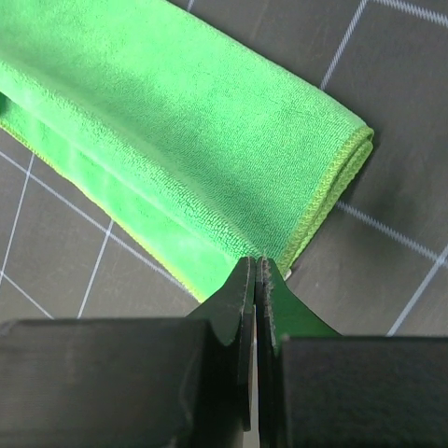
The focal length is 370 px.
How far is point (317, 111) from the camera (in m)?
0.199
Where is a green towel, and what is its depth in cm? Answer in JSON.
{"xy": [212, 153], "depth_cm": 21.2}
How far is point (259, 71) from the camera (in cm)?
21.3
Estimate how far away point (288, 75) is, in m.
0.210
